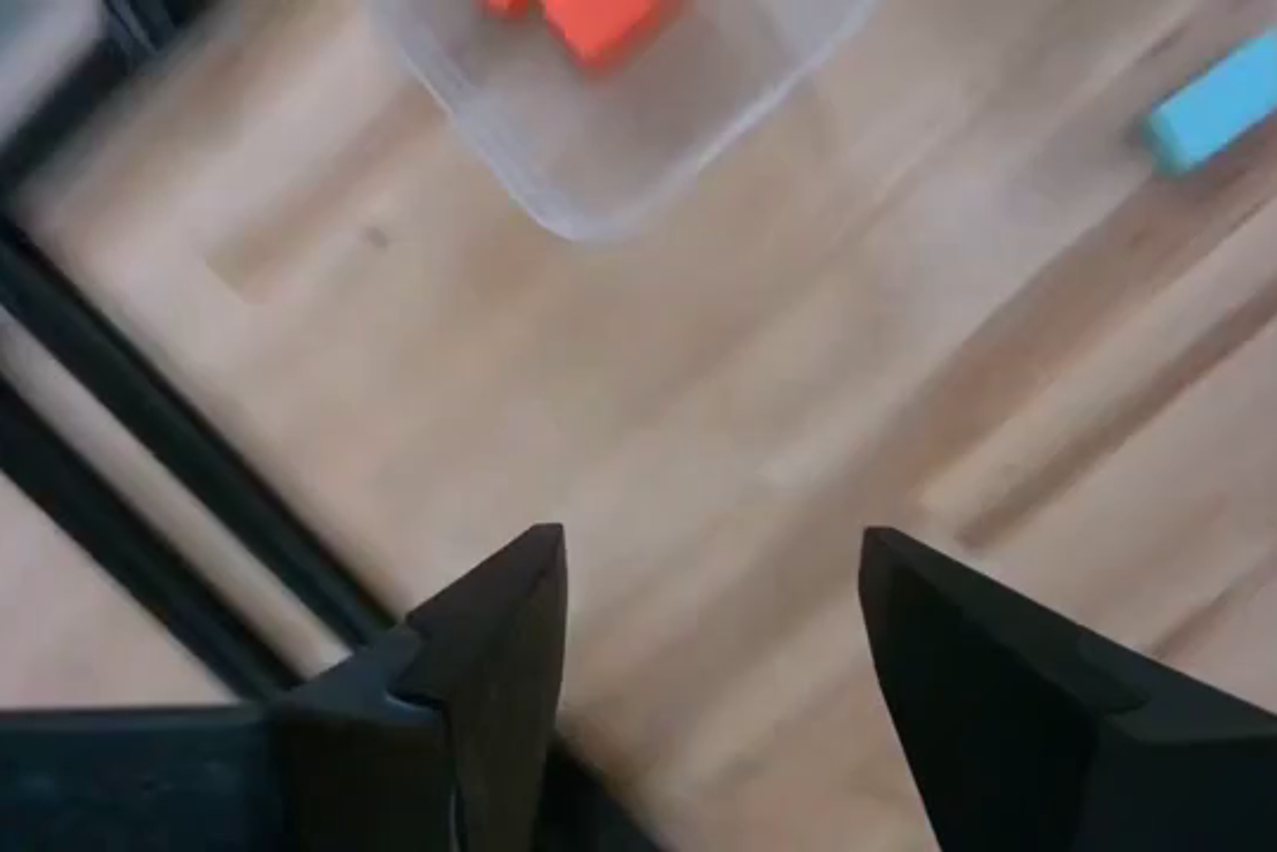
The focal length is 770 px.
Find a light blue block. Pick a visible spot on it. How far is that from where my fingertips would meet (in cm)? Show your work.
Where the fingertips would meet: at (735, 567), depth ≈ 11.0 cm
Light blue block: at (1252, 84), depth ≈ 31.3 cm
Forward = object depth - fingertip depth = 31.3 - 11.0 = 20.3 cm
Right of the fingertips ≈ 23.3 cm
Down from the fingertips ≈ -16.3 cm
Total distance = sqrt(forward^2 + right^2 + down^2) = sqrt(20.3^2 + 23.3^2 + (-16.3)^2) = 34.9 cm
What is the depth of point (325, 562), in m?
0.347
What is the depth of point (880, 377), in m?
0.346
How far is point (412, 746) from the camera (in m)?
0.056
